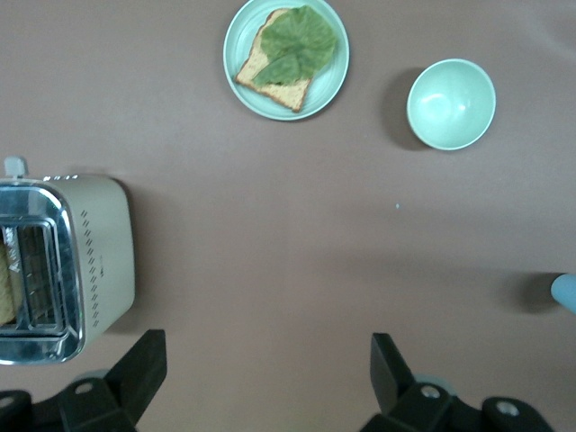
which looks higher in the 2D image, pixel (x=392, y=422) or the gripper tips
The gripper tips.
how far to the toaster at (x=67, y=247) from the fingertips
About 39.7 centimetres.
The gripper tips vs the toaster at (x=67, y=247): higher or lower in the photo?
Lower.
